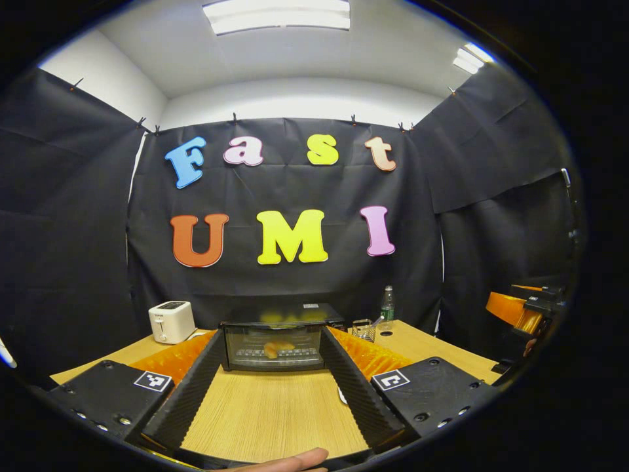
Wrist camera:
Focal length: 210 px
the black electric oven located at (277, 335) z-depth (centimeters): 45.5
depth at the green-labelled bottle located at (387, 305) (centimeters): 74.4
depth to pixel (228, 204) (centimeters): 94.4
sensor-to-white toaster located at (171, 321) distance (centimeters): 51.3
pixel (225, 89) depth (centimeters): 146.4
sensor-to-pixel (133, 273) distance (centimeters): 72.7
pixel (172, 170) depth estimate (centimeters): 91.1
